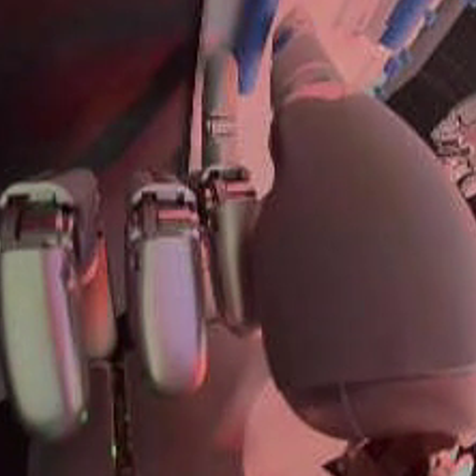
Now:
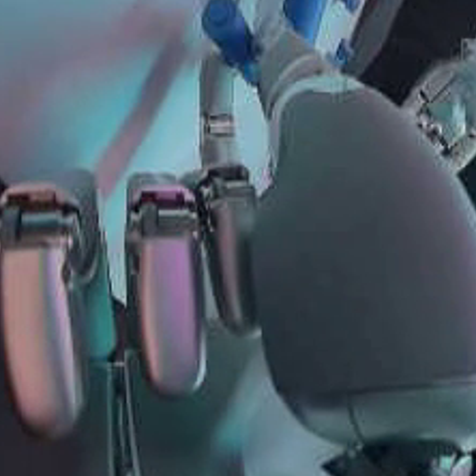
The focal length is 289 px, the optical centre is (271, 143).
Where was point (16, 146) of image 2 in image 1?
[225, 6]
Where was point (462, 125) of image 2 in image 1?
out of view
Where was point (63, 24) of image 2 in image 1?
out of view
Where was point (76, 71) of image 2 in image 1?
out of view
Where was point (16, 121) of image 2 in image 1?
out of view
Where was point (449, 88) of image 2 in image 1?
out of view
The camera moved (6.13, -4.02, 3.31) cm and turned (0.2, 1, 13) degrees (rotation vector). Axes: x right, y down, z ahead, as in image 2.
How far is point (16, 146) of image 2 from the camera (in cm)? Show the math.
Match in image 1: (225, 6)
Lens distortion: too large to triangulate
Depth ≈ 8.0 cm
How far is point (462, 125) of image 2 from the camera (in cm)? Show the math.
Match in image 1: out of view, so can't triangulate
Depth ≈ 32.5 cm
